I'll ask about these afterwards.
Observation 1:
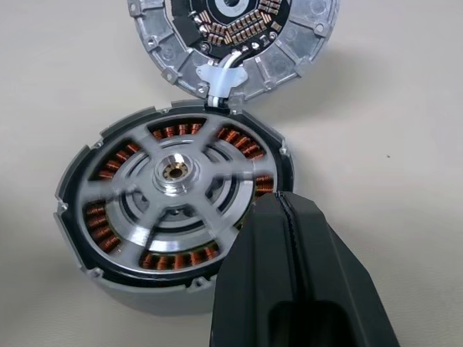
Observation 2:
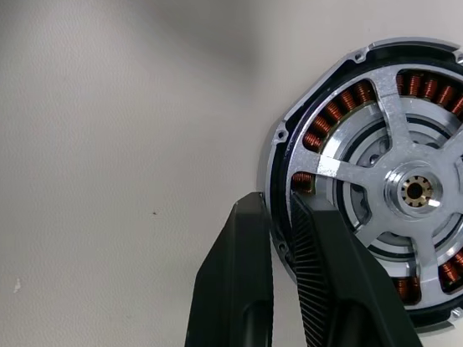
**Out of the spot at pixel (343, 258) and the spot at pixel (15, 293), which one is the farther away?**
spot at pixel (15, 293)

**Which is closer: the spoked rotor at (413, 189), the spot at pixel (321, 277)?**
spot at pixel (321, 277)

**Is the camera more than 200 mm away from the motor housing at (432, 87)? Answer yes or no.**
No.

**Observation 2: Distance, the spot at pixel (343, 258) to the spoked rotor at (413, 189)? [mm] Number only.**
64

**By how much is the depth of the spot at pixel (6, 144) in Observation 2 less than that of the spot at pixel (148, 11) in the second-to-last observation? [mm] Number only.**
34

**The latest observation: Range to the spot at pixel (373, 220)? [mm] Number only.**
113

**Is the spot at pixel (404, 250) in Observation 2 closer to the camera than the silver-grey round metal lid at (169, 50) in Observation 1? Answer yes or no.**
Yes.

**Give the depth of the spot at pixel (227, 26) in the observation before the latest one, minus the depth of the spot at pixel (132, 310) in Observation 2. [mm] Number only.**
25

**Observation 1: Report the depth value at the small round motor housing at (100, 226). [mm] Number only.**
126

